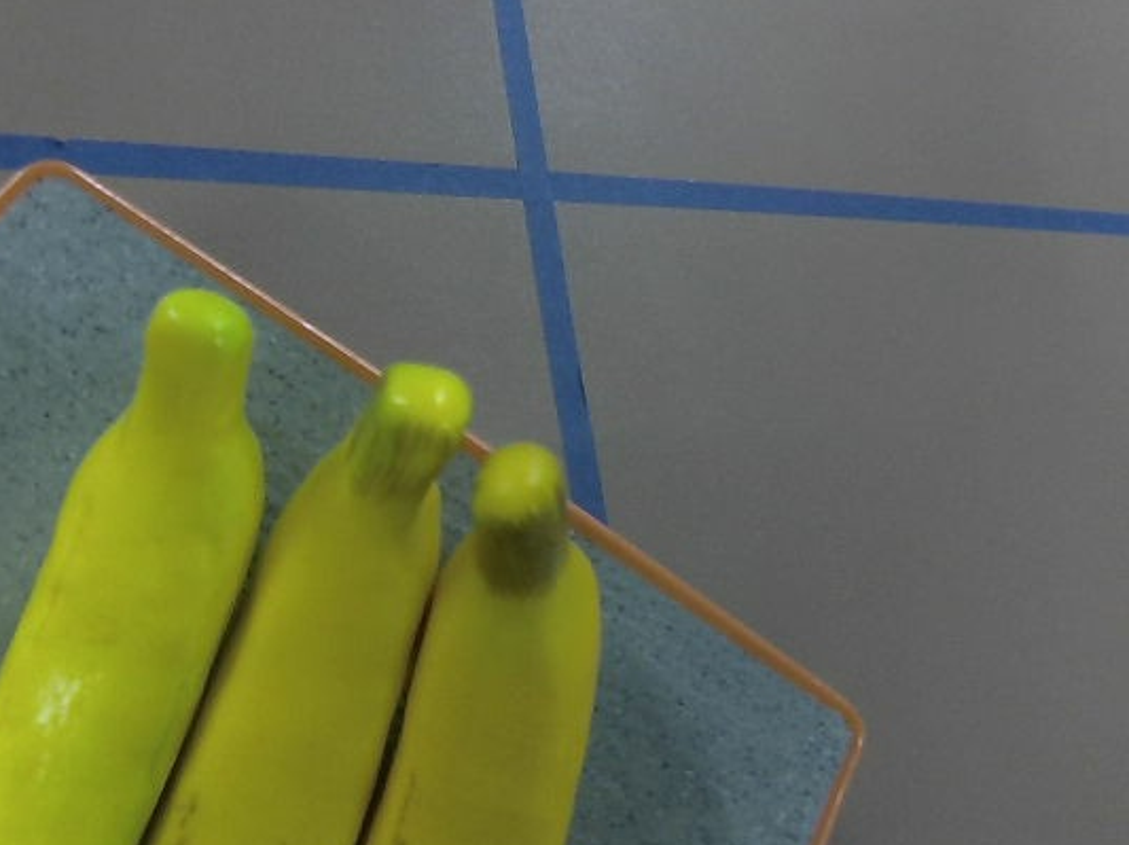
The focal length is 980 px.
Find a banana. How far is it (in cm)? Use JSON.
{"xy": [49, 790], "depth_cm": 14.9}
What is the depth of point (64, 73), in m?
0.260
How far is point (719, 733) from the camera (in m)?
0.209
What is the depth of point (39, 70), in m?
0.258
